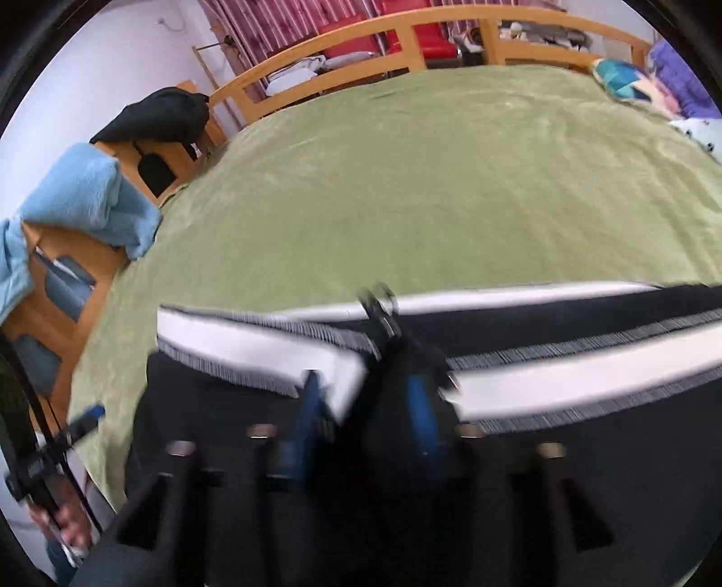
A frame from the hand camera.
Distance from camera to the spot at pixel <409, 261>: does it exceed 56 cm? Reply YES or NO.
NO
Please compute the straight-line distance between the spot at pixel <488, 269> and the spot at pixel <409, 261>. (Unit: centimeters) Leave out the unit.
7.0
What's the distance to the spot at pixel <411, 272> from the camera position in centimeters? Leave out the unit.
23.7
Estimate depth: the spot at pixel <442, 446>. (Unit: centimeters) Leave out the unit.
7.4
